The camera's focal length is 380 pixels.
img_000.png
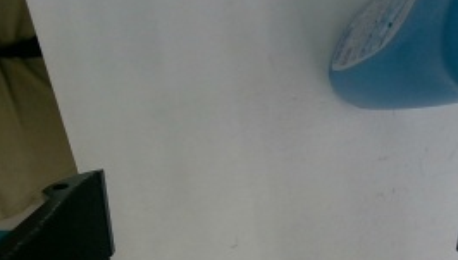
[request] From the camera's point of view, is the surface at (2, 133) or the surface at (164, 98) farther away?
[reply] The surface at (2, 133) is further.
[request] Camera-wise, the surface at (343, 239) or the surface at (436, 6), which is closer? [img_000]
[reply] The surface at (436, 6) is closest.
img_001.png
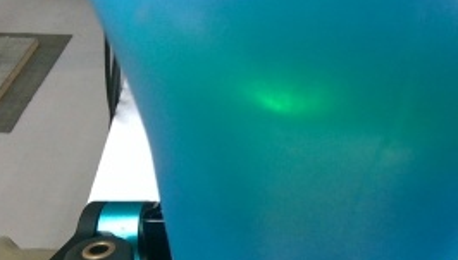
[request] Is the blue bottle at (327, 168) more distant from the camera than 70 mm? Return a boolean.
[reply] False
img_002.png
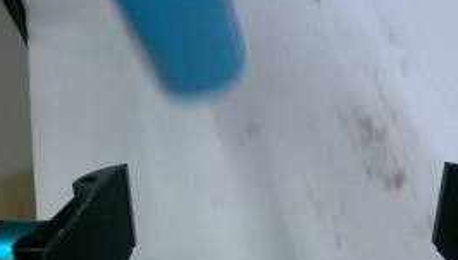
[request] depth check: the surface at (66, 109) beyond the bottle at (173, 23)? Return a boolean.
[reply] True
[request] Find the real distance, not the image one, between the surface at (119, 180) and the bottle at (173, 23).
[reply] 55 mm or so.
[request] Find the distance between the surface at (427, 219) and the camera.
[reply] Close to 221 mm.
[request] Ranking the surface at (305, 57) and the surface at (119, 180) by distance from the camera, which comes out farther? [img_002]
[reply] My answer is the surface at (305, 57).
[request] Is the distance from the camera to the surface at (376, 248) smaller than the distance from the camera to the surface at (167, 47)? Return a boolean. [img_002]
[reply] False
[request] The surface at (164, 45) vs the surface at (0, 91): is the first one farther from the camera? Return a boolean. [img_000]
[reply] False
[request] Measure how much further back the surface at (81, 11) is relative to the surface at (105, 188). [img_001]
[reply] Depth difference is 2115 mm.
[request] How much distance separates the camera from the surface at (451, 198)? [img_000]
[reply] Somewhere near 276 mm.
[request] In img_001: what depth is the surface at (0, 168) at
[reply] 1447 mm.
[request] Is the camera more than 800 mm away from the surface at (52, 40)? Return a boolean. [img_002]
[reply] False
